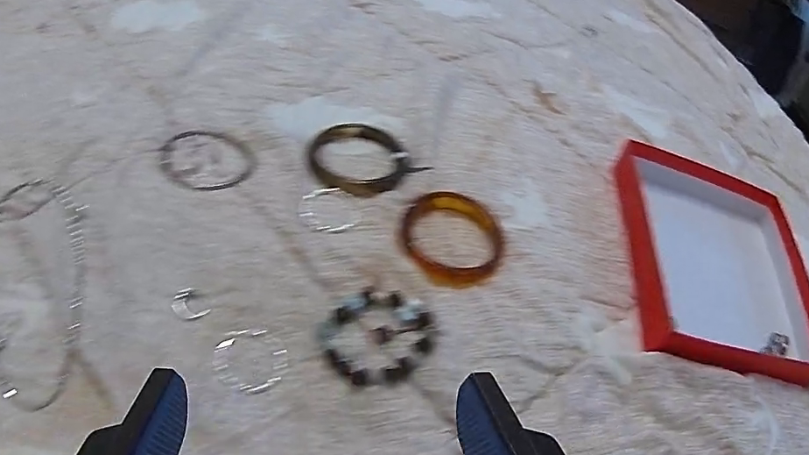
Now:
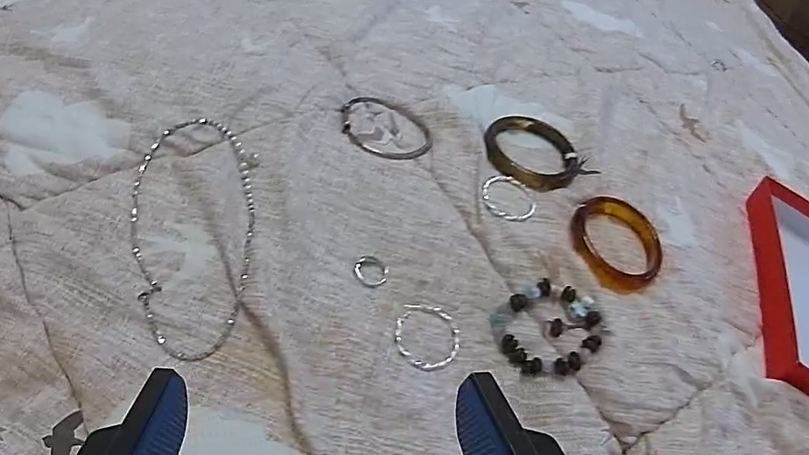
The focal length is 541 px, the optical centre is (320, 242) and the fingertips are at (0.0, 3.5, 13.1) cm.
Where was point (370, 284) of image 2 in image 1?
[190, 318]
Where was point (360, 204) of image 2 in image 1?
[178, 241]
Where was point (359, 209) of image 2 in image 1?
[177, 246]
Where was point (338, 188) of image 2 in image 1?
[157, 228]
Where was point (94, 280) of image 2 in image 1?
out of view
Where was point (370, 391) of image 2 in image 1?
[195, 420]
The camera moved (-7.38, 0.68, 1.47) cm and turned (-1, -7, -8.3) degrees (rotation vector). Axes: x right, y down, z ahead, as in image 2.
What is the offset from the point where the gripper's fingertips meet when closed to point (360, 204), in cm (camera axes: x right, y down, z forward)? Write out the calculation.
In image 1: (178, 241)
Lens distortion: small
Without the rotation = (178, 241) rotated by (1, 7, 8.3) degrees = (249, 216)
Shift in x = 249 − 360 = -111 px
Pixels from centre = 249 − 320 = -71 px
Depth = (focal length × move right − pixels from centre × move ahead) / shift = (541 × (-7.38) − (-71) × 1.47) / (-111) = (-3992.58 − (-104.37)) / (-111) = -3888.21 / (-111) = 35.0 cm
Right of the camera = (x − centre x) × depth / focal length = (360 − 320) × 35.0 / 541 = 2.6 cm
Down from the camera = (y − centre y) × depth / focal length = (204 − 242) × 35.0 / 541 = -2.5 cm
Offset = (right, down, depth) − fingertips = (2.6, -2.5, 35.0) − (0.0, 3.5, 13.1) = (2.6, -6.0, 21.9) cm
Between the fingers? no
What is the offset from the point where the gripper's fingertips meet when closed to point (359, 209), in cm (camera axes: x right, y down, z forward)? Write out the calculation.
In image 1: (177, 246)
Lens distortion: small
Without the rotation = (177, 246) rotated by (1, 7, 8.3) degrees = (247, 221)
Shift in x = 247 − 359 = -112 px
Pixels from centre = 247 − 320 = -73 px
Depth = (focal length × move right − pixels from centre × move ahead) / shift = (541 × (-7.38) − (-73) × 1.47) / (-112) = (-3992.58 − (-107.31)) / (-112) = -3885.27 / (-112) = 34.7 cm
Right of the camera = (x − centre x) × depth / focal length = (359 − 320) × 34.7 / 541 = 2.5 cm
Down from the camera = (y − centre y) × depth / focal length = (209 − 242) × 34.7 / 541 = -2.1 cm
Offset = (right, down, depth) − fingertips = (2.5, -2.1, 34.7) − (0.0, 3.5, 13.1) = (2.5, -5.6, 21.6) cm
Between the fingers? no
